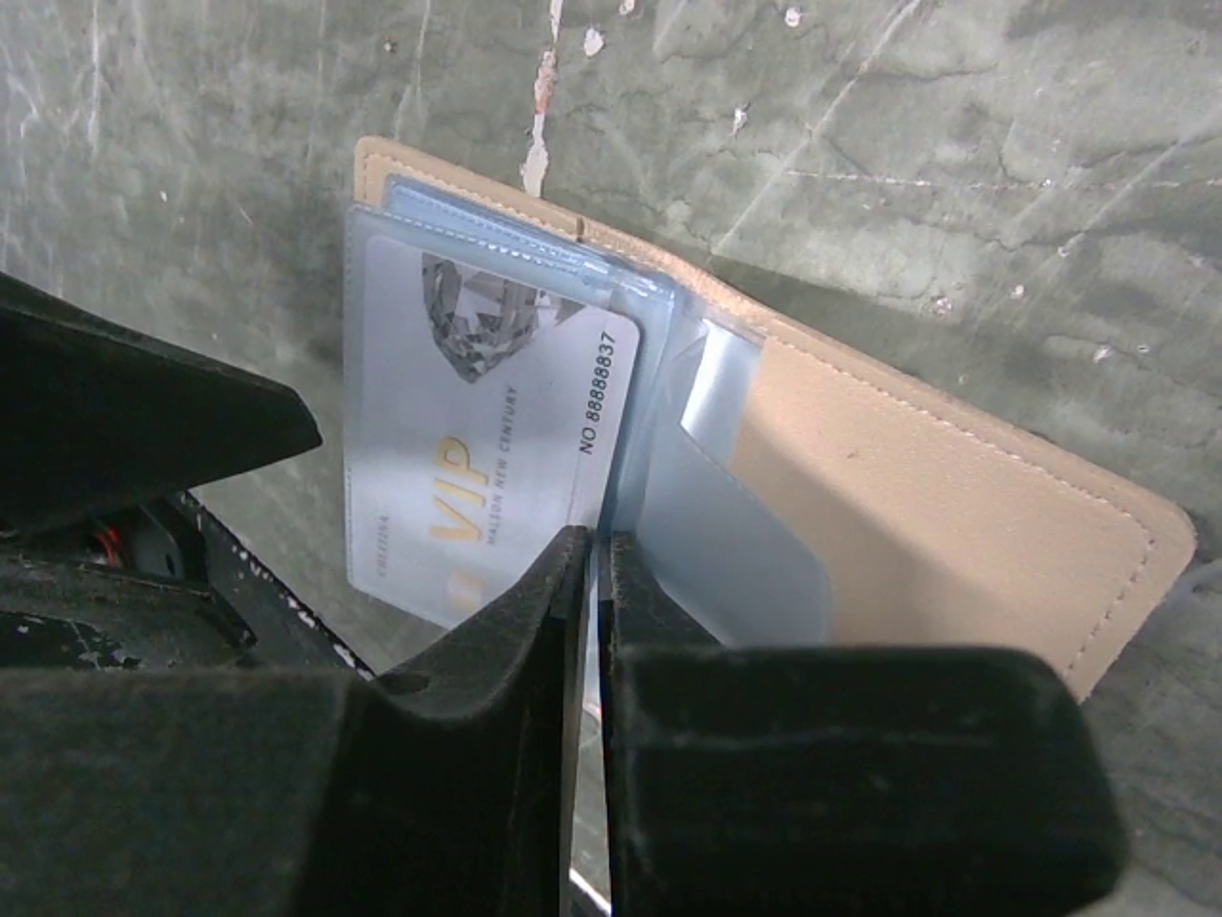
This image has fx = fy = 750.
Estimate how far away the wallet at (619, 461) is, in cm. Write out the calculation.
Actual size ≈ 14.4 cm
Opposite edges: (345, 353), (1116, 658)
Size in pixels = √((1116 - 345)² + (658 - 353)²) = 829 px
Distance from the camera = focal length × actual size / size in pixels = 750 × 14.4 / 829 = 13.0 cm
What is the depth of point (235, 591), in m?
0.293
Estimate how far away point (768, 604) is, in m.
0.134
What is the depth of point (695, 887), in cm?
2.8
